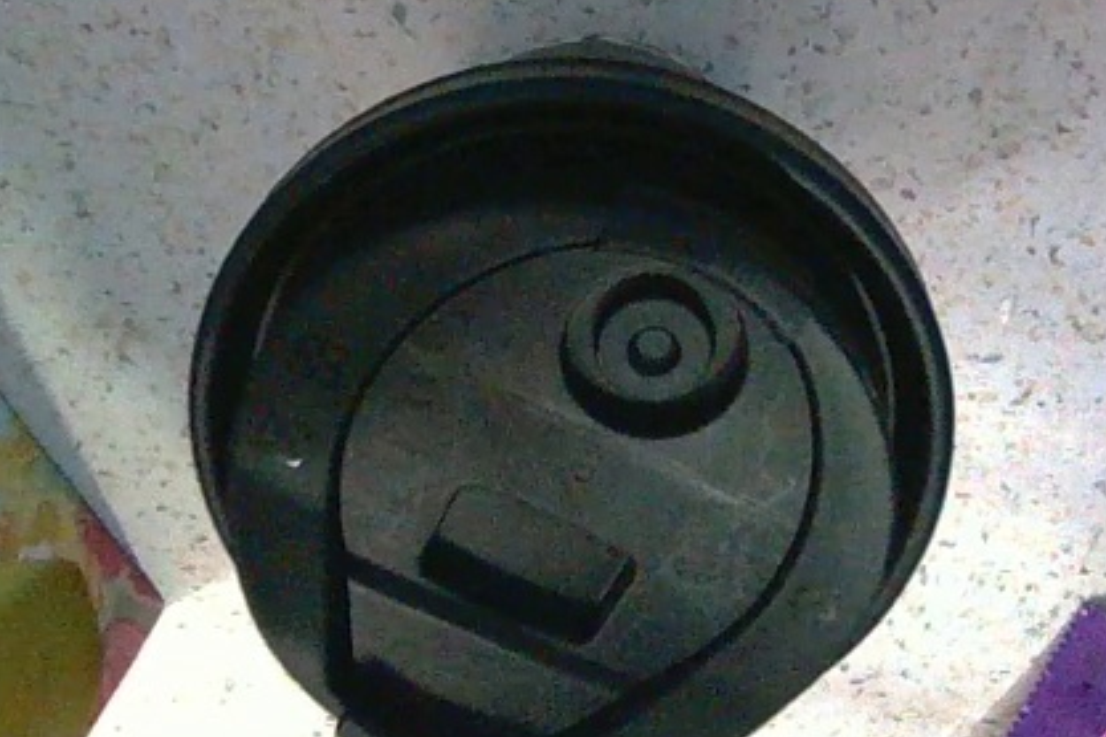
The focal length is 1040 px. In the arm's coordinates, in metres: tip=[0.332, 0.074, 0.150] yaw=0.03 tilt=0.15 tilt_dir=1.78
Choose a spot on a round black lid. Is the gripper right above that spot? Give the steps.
Round black lid: pixel (574, 518)
Going straight down, the gripper lands at: (608, 506)
Offset right in the picture ≈ -0.004 m
Offset up in the picture ≈ -0.002 m
Picture right, in the arm's axes = (cos(yaw), sin(yaw)) = (cos(0.03), sin(0.03)) = (1.000, 0.030)
Picture up, in the arm's axes = (-sin(yaw), cos(yaw)) = (-0.030, 1.000)
Move = offset right × picture right + offset up × picture up = -0.004 × (1.000, 0.030) + (-0.002) × (-0.030, 1.000) = (-0.004, -0.002) m
New position = tip + move = (0.332, 0.074) + (-0.004, -0.002) = (0.328, 0.072) m
Distance to move = √((-0.004)² + (-0.002)²) = 0.004 m
Lined up (within 0.02 m)? 0.004 < 0.02, so yes
